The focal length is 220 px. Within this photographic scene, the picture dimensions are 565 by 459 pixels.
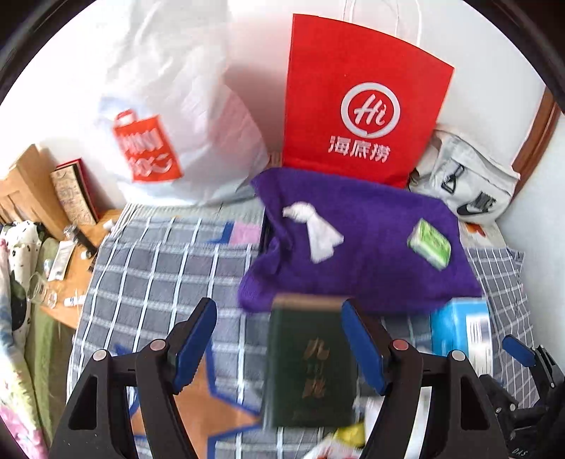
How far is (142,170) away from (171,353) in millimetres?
240

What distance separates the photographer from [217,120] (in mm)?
192

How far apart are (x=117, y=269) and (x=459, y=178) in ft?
1.94

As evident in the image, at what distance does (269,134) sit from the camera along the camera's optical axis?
1.249 ft

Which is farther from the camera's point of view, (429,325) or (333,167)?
(333,167)

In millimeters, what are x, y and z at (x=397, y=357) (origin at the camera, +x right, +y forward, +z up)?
(44, 65, -42)

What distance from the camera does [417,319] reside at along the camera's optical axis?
241mm

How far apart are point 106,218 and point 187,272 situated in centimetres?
50.2

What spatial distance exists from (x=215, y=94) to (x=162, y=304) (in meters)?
0.24

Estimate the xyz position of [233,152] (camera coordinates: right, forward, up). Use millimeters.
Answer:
(-56, 245, 114)

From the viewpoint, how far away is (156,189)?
25.7 cm

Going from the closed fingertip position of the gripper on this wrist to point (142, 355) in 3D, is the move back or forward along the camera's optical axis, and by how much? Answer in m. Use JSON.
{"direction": "back", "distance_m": 0.068}

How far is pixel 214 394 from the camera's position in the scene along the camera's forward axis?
0.596 ft

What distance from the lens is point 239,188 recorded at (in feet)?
0.98

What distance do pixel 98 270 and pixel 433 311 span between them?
47.4 cm

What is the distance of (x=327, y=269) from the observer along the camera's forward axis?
268mm

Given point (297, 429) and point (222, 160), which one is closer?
point (297, 429)

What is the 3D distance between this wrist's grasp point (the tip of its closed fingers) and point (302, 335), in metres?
0.06

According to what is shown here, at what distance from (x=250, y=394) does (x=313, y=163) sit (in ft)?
1.06

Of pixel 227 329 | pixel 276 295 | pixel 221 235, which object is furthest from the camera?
pixel 221 235

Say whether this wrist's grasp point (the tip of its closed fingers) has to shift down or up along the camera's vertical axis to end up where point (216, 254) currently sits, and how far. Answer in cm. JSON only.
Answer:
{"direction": "up", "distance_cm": 2.4}

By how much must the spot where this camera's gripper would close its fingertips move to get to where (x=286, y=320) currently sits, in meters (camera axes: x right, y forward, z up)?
(0.006, 0.048, -0.029)

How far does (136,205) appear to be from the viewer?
0.31 m

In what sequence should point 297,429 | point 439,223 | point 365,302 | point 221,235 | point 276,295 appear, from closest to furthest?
point 297,429, point 276,295, point 365,302, point 221,235, point 439,223

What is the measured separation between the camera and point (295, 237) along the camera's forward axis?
28.9cm

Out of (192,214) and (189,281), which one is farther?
(192,214)

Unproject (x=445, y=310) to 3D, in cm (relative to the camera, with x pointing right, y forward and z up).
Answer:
(21.1, 20.7, -8.2)
